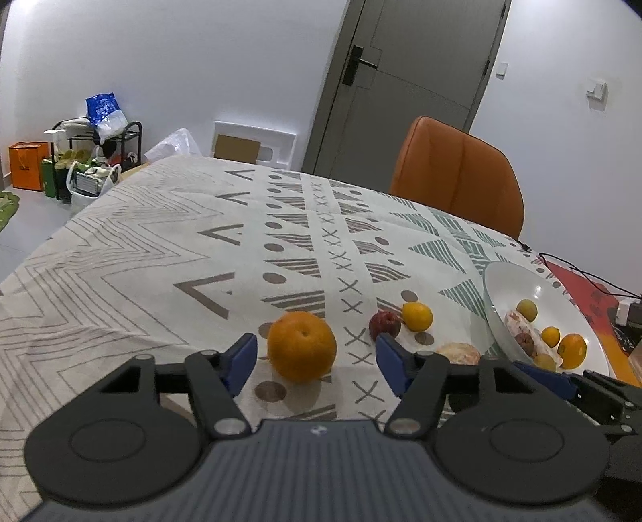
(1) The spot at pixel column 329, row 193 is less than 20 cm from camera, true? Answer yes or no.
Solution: no
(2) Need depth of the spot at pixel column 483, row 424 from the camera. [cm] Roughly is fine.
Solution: roughly 5 cm
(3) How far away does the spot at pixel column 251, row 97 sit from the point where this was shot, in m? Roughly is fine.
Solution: roughly 1.38 m
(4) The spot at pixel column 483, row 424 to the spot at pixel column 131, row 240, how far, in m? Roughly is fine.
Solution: roughly 0.28 m
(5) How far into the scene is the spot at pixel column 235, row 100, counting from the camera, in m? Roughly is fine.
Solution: roughly 1.38 m
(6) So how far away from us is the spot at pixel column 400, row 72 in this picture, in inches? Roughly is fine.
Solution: roughly 52 in
